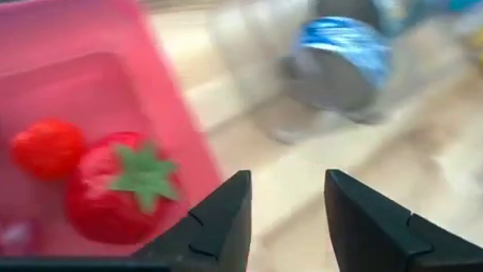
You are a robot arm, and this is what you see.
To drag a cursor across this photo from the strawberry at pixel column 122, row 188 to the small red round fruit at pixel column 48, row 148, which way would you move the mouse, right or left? left
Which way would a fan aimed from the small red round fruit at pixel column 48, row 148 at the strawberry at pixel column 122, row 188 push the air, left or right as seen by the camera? right
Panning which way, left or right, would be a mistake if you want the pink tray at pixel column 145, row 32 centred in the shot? right
